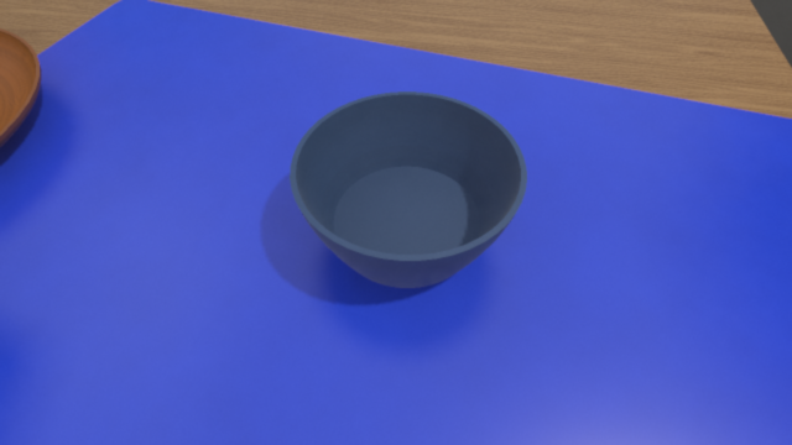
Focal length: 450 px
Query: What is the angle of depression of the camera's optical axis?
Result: around 52°
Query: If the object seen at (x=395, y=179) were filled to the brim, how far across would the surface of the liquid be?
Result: around 11.3 centimeters
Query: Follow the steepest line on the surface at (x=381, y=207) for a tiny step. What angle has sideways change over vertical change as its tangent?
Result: around 90°
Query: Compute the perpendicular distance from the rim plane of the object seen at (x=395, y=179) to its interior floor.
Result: around 4.5 centimeters
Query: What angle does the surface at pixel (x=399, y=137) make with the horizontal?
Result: around 71°
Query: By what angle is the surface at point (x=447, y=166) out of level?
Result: around 68°
